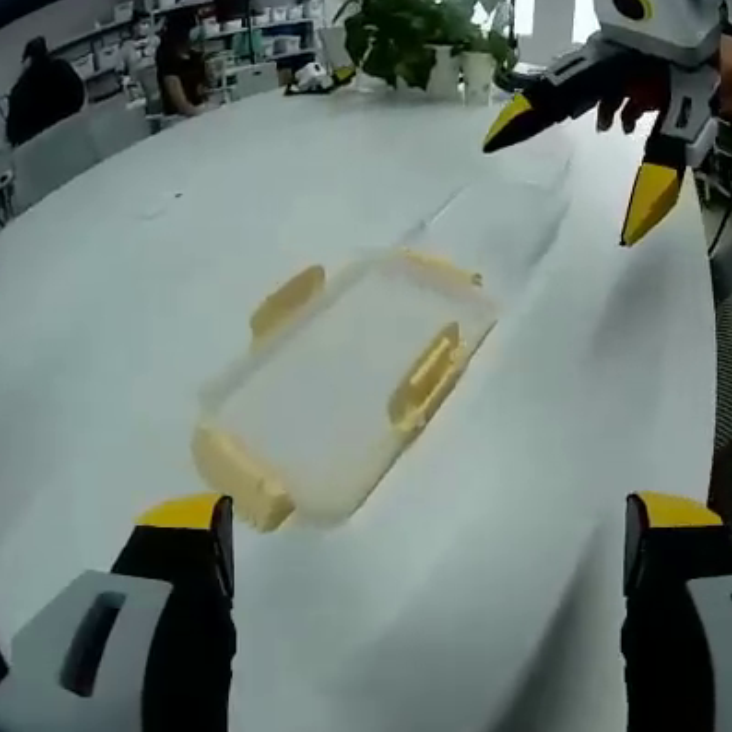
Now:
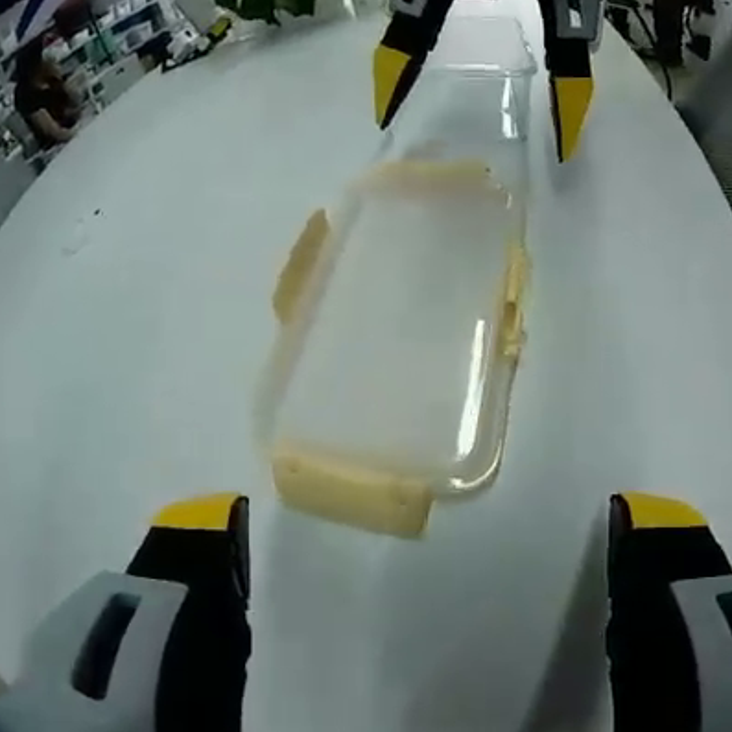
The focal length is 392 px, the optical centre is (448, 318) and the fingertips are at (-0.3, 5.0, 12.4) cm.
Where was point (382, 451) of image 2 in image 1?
[280, 462]
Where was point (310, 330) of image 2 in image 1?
[272, 355]
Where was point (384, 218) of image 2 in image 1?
[378, 291]
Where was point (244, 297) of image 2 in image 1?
[241, 311]
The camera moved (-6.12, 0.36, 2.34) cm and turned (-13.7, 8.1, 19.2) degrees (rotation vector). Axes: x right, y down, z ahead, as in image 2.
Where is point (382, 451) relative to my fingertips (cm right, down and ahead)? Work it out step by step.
Same point in image 1: (280, 462)
Lens distortion: too large to triangulate
Depth: about 15.4 cm
Right of the camera: about -2.7 cm
Down from the camera: about 5.5 cm
From the fingertips = (right, down, depth) - fingertips = (-2.7, 5.5, 15.4) - (-0.3, 5.0, 12.4) = (-2.4, 0.5, 3.0) cm
Between the fingers? no
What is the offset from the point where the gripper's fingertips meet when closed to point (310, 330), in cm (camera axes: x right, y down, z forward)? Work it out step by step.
Same point in image 1: (272, 355)
Lens distortion: small
Corrected for the turn = (272, 355) rotated by (13.7, -8.1, -19.2) degrees = (212, 331)
Parallax in x = 212 - 310 = -98 px
Pixels from centre = 212 - 448 = -236 px
Depth = (focal length * move right - pixels from centre * move ahead) / parallax = (392 * (-6.12) - (-236) * 2.34) / (-98) = (-2399.04 - (-552.24)) / (-98) = -1846.8 / (-98) = 18.8 cm
Right of the camera: about -6.9 cm
Down from the camera: about 0.6 cm
From the fingertips = (right, down, depth) - fingertips = (-6.9, 0.6, 18.8) - (-0.3, 5.0, 12.4) = (-6.6, -4.4, 6.4) cm
Between the fingers? no
